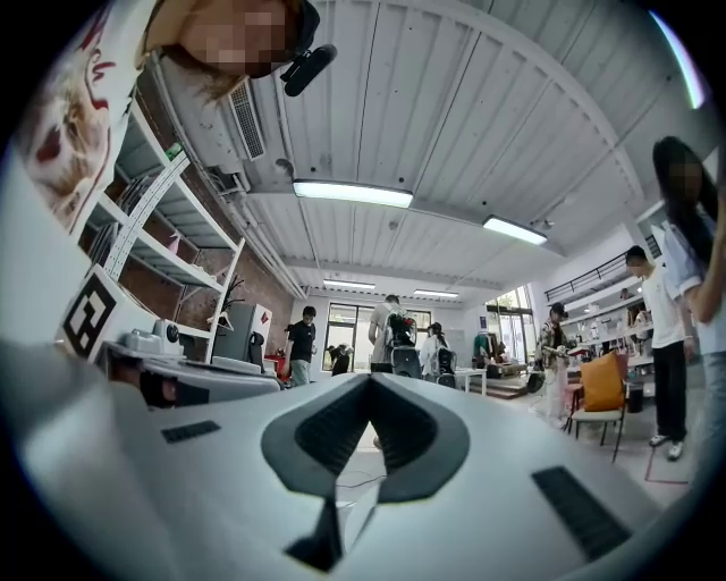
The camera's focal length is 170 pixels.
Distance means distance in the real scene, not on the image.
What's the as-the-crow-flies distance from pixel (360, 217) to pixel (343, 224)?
About 33 cm apart.
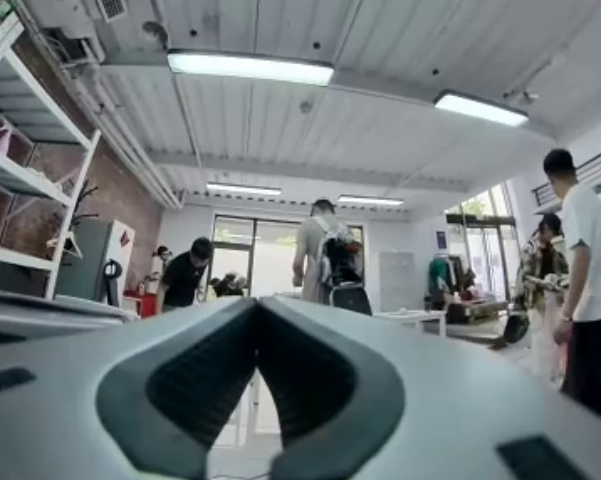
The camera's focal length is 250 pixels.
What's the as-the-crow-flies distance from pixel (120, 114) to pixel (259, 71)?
About 158 cm apart.
